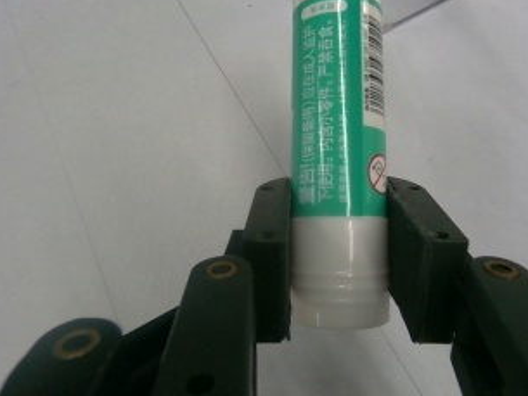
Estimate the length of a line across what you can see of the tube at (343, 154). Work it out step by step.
Real span ≈ 2.0 cm
Endpoints: (293, 154), (385, 154)
Span in the image = 385 - 293 = 92 px
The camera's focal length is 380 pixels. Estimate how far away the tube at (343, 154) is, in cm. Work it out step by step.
Distance = focal length · real span / span in the image = 380 · 2.0 / 92 = 8.3 cm
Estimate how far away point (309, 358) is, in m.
0.15
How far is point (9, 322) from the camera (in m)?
0.16
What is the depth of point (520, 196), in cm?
16.2
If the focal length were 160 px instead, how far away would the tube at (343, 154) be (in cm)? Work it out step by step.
Distance = focal length · real span / span in the image = 160 · 2.0 / 92 = 3.5 cm
